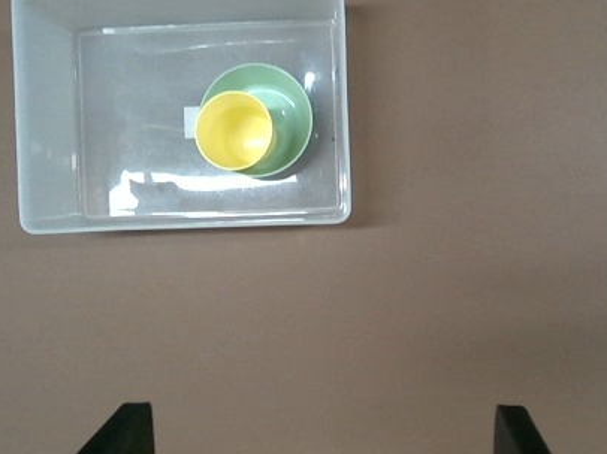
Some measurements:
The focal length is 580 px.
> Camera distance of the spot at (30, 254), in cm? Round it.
~69 centimeters
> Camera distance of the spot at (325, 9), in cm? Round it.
~63 centimeters
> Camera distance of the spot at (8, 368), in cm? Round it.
~70 centimeters
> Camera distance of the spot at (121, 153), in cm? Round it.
~68 centimeters
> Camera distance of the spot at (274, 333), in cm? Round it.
~66 centimeters
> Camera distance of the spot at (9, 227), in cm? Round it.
~69 centimeters
